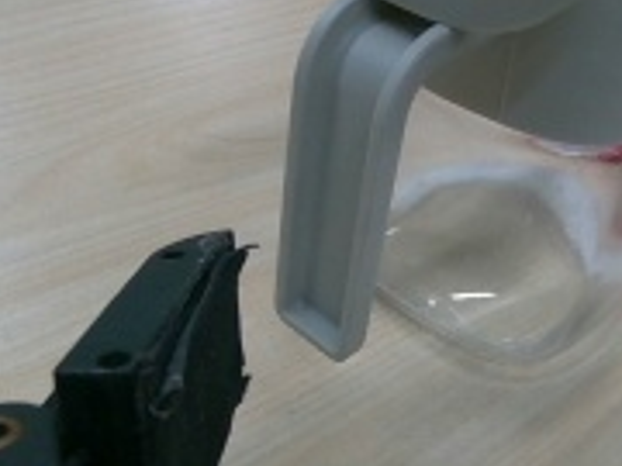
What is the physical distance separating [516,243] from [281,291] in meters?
0.10

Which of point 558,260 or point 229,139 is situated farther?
point 229,139

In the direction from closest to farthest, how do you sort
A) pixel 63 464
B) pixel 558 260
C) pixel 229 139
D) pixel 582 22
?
pixel 63 464 < pixel 582 22 < pixel 558 260 < pixel 229 139

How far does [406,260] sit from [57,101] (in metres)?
0.14

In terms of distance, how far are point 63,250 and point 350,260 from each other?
4.20 inches

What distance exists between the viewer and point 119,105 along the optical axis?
278 mm

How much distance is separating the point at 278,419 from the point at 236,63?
6.79 inches

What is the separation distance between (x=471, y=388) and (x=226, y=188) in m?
0.10

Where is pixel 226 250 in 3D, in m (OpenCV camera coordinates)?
(-0.011, 0.002, 0.099)

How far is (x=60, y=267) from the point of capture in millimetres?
212

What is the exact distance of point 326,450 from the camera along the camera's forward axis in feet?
0.55

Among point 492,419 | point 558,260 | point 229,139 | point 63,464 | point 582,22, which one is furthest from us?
point 229,139

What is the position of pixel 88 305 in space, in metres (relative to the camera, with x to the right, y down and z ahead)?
(-0.057, 0.019, 0.201)

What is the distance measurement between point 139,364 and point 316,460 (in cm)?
10.2

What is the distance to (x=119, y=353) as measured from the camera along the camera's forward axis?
0.07 meters

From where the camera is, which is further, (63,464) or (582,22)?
(582,22)

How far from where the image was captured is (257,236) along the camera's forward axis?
0.734 feet

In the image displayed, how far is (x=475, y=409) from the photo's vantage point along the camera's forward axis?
0.18 metres

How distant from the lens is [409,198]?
23.9cm

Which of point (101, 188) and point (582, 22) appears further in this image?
point (101, 188)

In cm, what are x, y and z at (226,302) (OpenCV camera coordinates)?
(-1.0, 0.9, 9.6)

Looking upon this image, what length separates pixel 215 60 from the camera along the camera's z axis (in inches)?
12.10

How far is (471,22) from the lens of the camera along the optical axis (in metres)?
0.12
